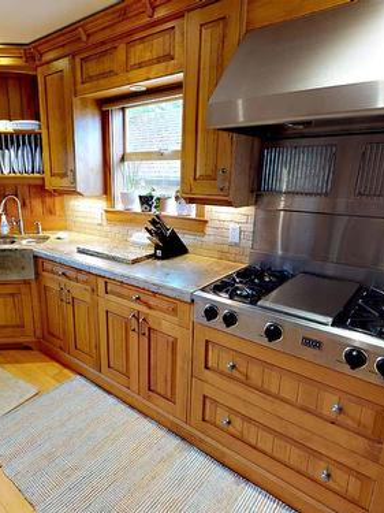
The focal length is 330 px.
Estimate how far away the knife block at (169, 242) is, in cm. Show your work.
Endpoints: (153, 251), (188, 251)
Real size ≈ 24.3 cm
Size in pixels = 188 − 153 = 35 px
Depth = focal length × real size ÷ size in pixels = 330 × 24.3 ÷ 35 = 229.1 cm
